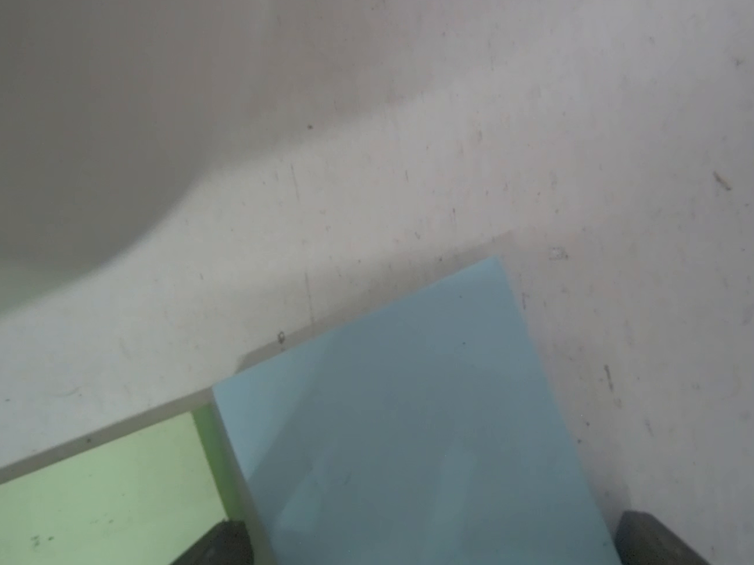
where's the blue sticky note at (414,441) from the tool tip, lateral vertical and depth
Answer in m. Format: JSON Count left and up and forward as positive.
Answer:
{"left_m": 0.002, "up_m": 0.021, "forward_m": 0.006}
Distance, please: fingertips to the green sticky note at (76,549). Answer in m. Format: JSON
Answer:
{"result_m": 0.092}
